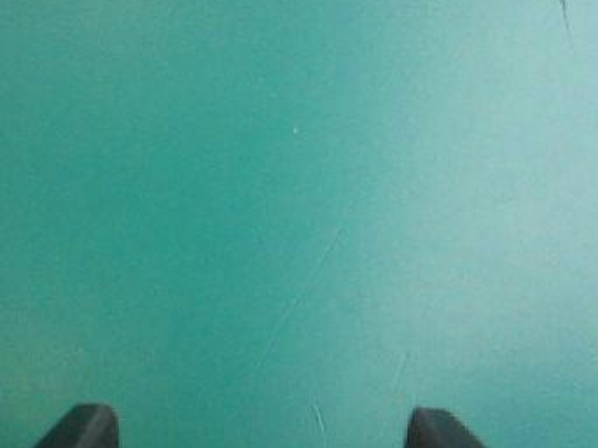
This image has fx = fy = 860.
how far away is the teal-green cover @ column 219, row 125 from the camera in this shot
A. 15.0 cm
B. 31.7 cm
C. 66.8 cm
B. 31.7 cm
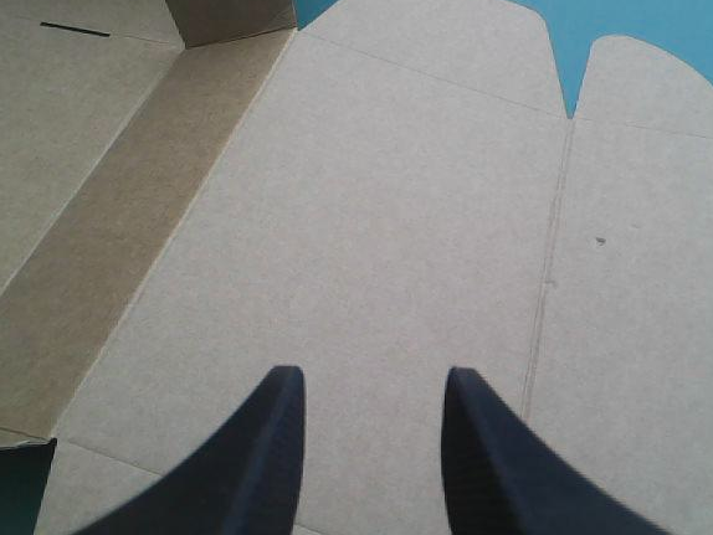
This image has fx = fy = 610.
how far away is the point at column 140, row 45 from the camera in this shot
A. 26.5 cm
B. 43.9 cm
B. 43.9 cm
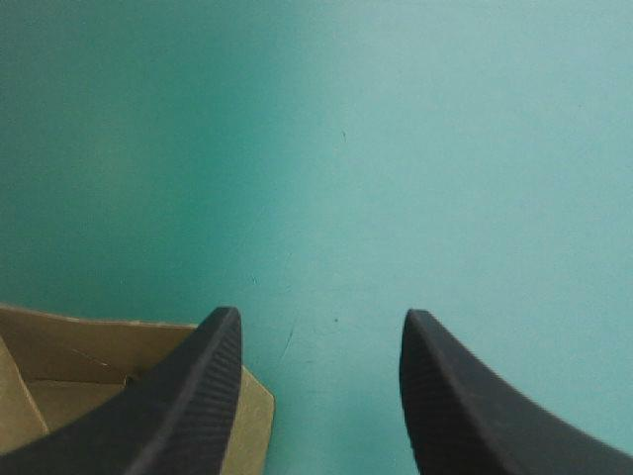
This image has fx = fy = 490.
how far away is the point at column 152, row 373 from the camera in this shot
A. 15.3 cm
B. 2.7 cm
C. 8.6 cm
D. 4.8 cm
C. 8.6 cm
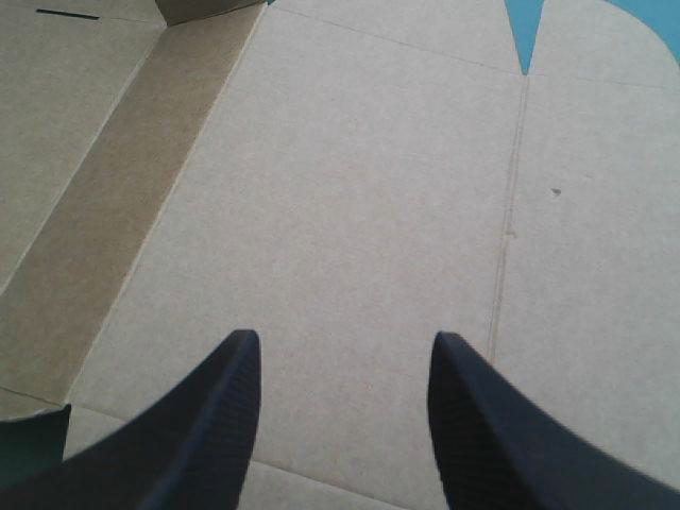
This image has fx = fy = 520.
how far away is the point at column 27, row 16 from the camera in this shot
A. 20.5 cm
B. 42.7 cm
B. 42.7 cm
